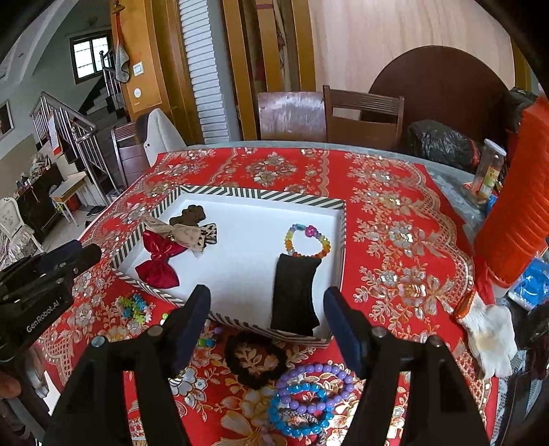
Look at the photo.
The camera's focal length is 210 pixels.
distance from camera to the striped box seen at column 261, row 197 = 14.5 inches
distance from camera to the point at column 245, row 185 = 17.7 inches
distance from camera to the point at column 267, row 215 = 14.2 inches
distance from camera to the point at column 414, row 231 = 11.8 inches
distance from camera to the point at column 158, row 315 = 9.5 inches
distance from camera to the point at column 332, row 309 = 3.8 inches
